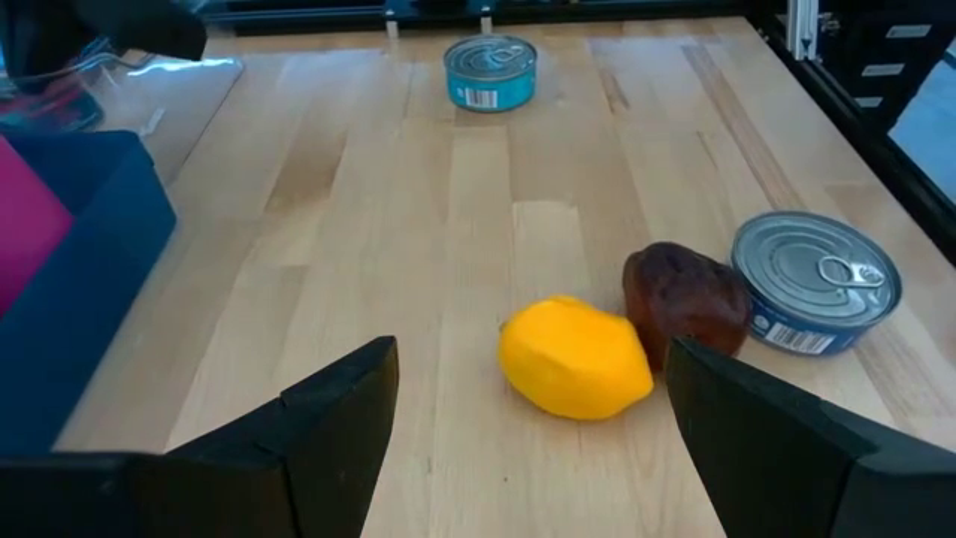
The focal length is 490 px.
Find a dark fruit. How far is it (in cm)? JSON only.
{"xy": [684, 296], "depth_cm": 25.0}
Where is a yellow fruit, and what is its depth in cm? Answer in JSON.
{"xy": [575, 357], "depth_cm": 23.9}
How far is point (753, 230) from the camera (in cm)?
29.8
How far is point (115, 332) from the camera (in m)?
0.294
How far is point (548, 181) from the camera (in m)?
0.392
